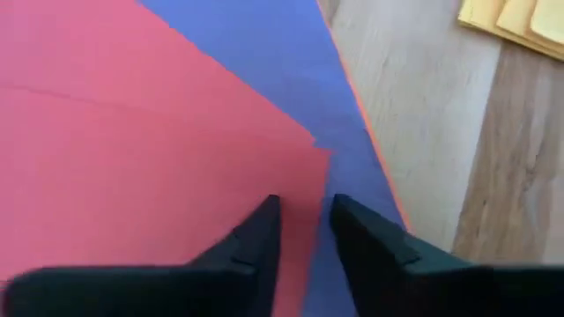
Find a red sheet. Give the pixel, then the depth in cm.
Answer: [133, 132], 11.2 centimeters
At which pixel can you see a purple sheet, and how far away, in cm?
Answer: [265, 62], 10.9 centimeters
